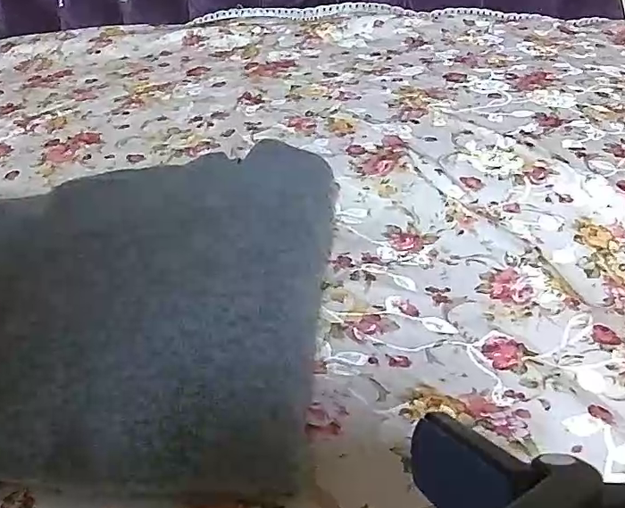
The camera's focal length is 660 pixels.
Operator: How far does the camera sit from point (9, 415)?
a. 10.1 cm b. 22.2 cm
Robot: b
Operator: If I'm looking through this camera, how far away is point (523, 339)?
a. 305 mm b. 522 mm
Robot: a
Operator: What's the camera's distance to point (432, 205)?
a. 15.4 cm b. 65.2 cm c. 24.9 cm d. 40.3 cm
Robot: d
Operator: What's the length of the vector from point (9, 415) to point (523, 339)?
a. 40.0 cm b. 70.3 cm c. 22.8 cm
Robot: c
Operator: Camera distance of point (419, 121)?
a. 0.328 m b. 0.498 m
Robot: b
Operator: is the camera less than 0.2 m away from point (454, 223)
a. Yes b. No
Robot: b
